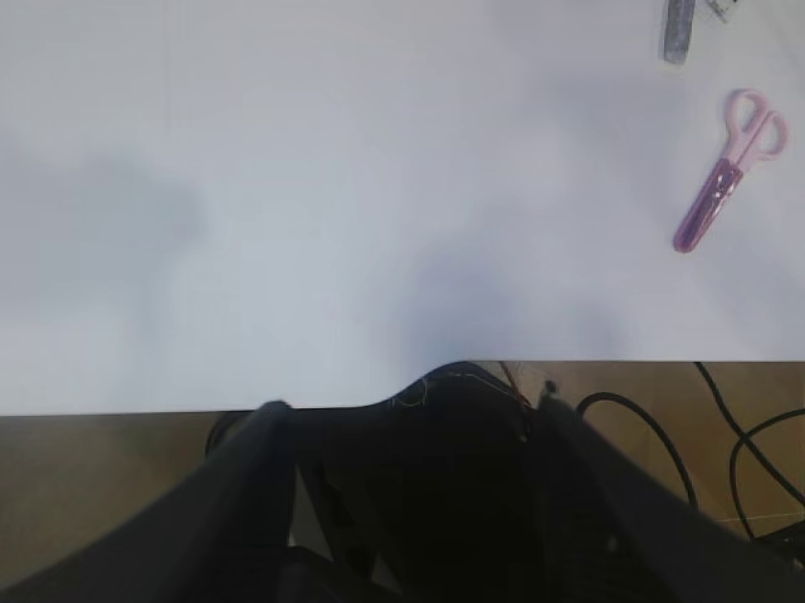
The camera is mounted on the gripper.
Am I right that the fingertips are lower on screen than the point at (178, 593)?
no
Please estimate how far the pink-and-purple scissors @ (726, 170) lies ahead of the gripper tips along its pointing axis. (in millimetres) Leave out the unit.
308
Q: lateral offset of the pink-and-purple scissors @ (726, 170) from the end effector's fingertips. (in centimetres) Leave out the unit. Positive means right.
20.7
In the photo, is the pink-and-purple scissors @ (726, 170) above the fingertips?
yes
